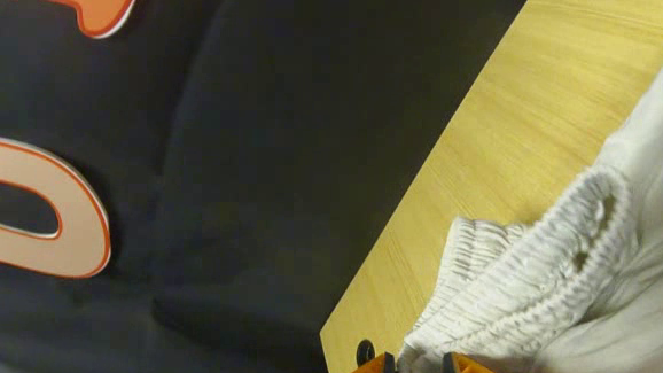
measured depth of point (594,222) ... 13 cm
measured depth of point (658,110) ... 16 cm
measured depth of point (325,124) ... 39 cm
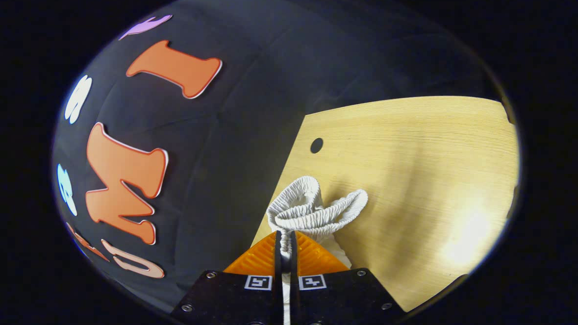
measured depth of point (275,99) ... 51 cm
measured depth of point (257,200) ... 54 cm
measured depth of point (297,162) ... 54 cm
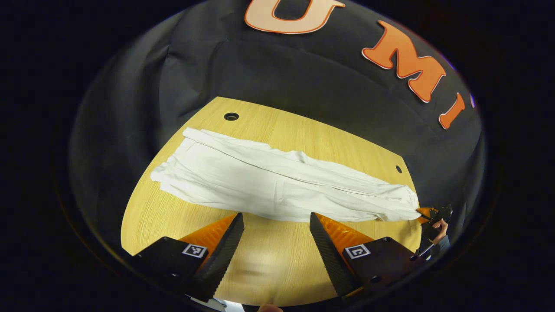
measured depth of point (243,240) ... 24 cm
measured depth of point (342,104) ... 47 cm
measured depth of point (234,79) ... 47 cm
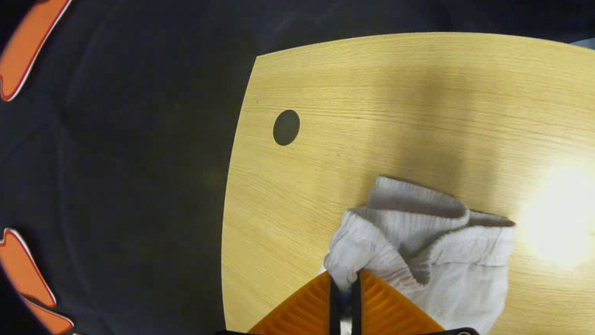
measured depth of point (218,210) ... 43 cm
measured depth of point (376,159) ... 26 cm
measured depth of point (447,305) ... 16 cm
